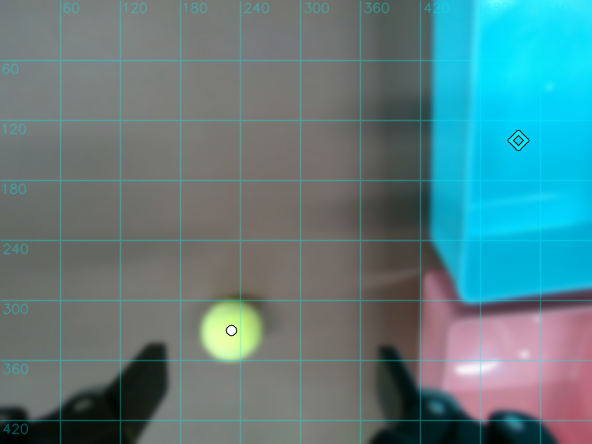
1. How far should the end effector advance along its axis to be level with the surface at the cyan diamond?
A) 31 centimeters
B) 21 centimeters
B
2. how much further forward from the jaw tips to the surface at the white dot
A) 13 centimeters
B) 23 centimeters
B
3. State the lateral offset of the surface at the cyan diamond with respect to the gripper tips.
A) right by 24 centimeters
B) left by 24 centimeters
A
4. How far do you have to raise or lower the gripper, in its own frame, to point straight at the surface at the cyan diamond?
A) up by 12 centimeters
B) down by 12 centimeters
A
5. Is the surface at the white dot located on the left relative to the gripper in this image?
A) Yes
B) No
A
